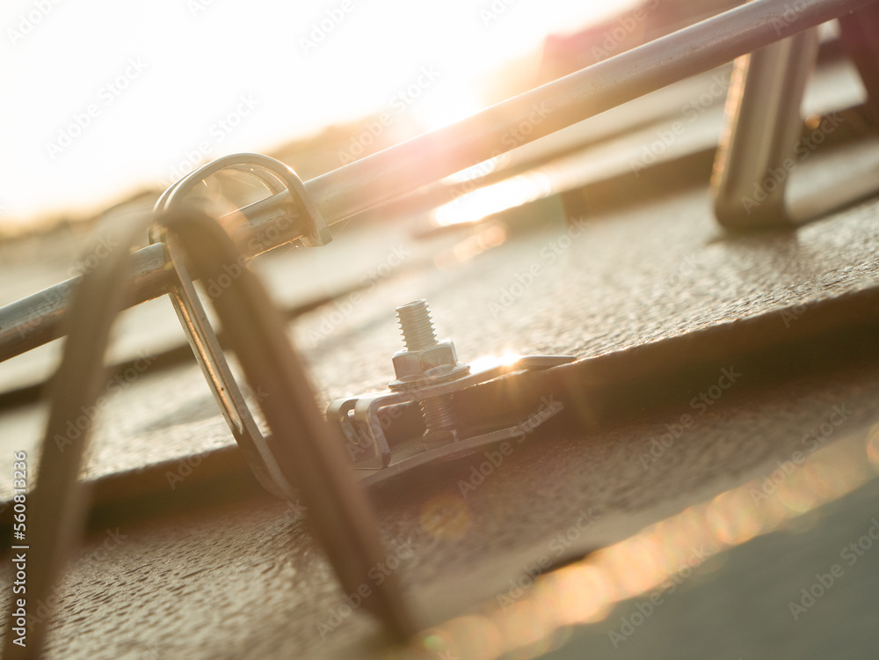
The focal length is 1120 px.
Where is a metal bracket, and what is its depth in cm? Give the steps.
Position in the image: (413, 451)
Edges: (346, 445), (573, 361)
Size in pixels = √((573 − 346)² + (445 − 361)²) = 242 px
True size ≈ 4.9 cm
Distance = focal length × true size ÷ size in pixels = 1120 × 4.9 ÷ 242 = 22.7 cm
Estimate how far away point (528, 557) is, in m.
0.195
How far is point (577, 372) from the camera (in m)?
0.235
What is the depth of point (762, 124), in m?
0.361
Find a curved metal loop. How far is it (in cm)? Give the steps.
Position in the image: (294, 414)
Edges: (185, 210), (403, 636)
Size in pixels = √((403 − 185)² + (636 − 210)²) = 479 px
True size ≈ 6.8 cm
Distance = focal length × true size ÷ size in pixels = 1120 × 6.8 ÷ 479 = 15.9 cm
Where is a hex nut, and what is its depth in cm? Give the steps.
Position in the image: (426, 362)
Edges: (394, 369), (457, 355)
Size in pixels = √((457 − 394)² + (369 − 355)²) = 65 px
True size ≈ 1.4 cm
Distance = focal length × true size ÷ size in pixels = 1120 × 1.4 ÷ 65 = 24.1 cm
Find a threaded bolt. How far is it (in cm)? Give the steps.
Position in the image: (421, 341)
Edges: (412, 302), (442, 443)
Size in pixels = √((442 − 412)² + (443 − 302)²) = 144 px
True size ≈ 3.1 cm
Distance = focal length × true size ÷ size in pixels = 1120 × 3.1 ÷ 144 = 24.1 cm
